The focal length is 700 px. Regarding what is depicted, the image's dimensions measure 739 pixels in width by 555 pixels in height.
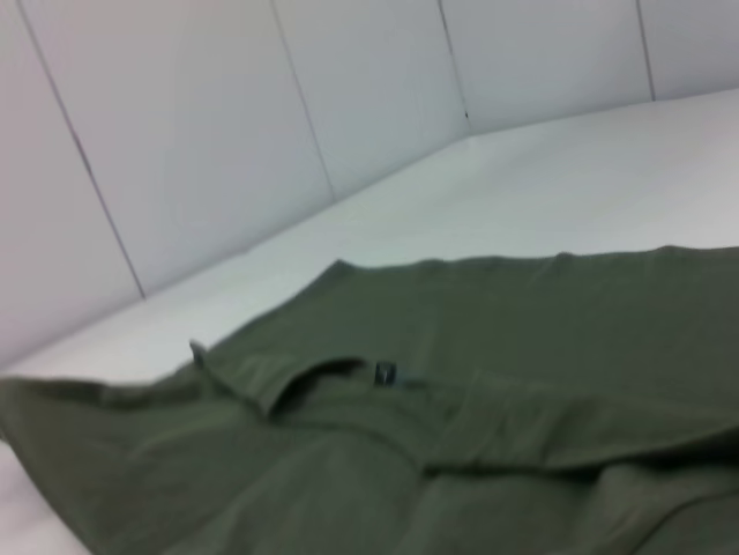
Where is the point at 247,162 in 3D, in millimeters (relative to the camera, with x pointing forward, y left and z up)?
(1083, 198, 182)

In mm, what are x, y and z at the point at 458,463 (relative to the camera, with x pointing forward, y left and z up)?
(363, -43, -95)

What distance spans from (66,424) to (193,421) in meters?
0.114

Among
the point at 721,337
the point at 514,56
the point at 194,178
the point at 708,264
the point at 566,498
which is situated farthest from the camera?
the point at 514,56

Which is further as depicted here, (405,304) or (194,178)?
(194,178)

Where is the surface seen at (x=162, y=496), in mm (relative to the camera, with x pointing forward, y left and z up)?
(425, 129, -130)

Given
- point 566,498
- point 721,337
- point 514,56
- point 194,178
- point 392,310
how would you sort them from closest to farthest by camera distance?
point 566,498 → point 721,337 → point 392,310 → point 194,178 → point 514,56

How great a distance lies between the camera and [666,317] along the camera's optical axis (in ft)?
1.449

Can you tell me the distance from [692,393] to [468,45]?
111.1cm

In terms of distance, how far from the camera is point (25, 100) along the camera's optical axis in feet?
2.799

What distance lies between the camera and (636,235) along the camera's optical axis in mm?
599

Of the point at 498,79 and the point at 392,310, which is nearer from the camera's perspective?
the point at 392,310

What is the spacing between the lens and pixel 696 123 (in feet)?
3.028

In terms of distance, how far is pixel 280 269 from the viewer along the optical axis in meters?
0.887

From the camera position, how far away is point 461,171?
3.688 ft

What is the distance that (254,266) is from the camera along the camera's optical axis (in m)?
0.954

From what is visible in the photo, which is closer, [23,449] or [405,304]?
[23,449]

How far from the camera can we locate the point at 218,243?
3.457 feet

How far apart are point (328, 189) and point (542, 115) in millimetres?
427

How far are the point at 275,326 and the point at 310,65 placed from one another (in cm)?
63.5

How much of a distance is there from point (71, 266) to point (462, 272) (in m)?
0.535

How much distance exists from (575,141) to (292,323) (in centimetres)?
60.6

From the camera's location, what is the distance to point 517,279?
1.931ft
